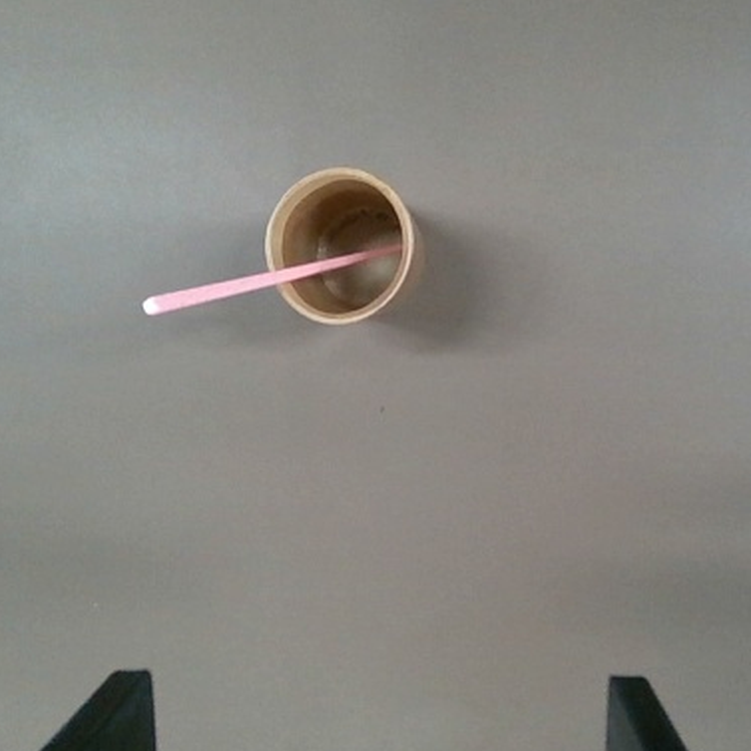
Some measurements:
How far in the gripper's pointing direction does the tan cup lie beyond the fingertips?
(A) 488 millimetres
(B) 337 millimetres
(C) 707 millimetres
(B) 337 millimetres
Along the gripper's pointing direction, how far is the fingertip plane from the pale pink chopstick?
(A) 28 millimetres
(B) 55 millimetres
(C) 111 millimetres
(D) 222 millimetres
(D) 222 millimetres
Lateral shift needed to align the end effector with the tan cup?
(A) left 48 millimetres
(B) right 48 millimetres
(A) left 48 millimetres
